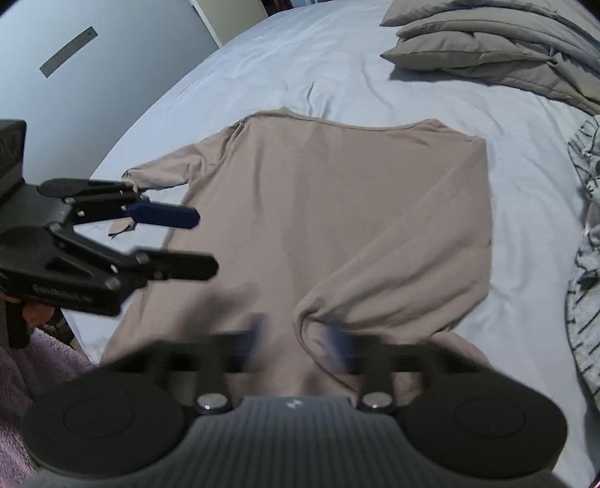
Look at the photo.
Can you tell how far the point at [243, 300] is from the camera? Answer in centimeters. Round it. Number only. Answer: 29
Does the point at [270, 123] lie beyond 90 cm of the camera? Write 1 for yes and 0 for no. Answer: 0
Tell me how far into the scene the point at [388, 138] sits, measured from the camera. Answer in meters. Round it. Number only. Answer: 0.34
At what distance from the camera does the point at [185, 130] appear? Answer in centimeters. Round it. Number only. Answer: 58
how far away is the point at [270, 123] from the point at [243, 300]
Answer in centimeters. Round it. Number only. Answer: 30
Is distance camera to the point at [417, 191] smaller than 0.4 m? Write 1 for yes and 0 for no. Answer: 1
